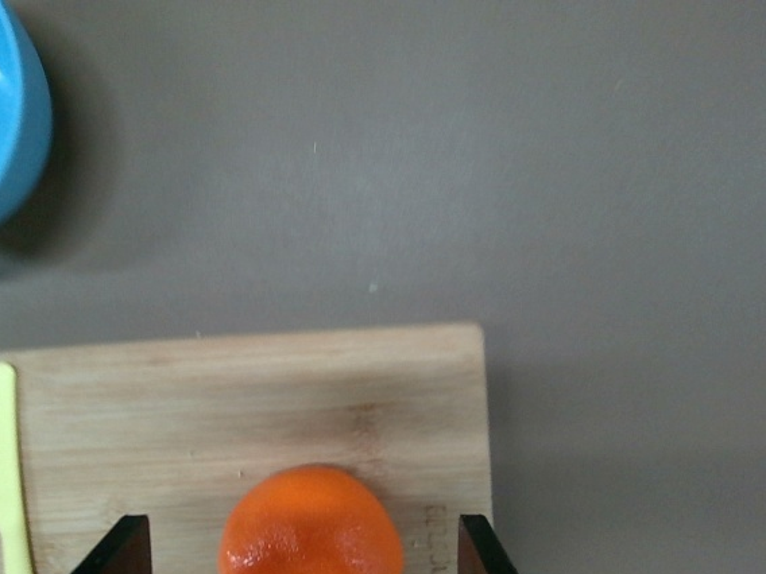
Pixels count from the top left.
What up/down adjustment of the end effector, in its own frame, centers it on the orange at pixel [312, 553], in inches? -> down by 1.0 in
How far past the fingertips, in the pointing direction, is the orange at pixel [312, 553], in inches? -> 1.2 in
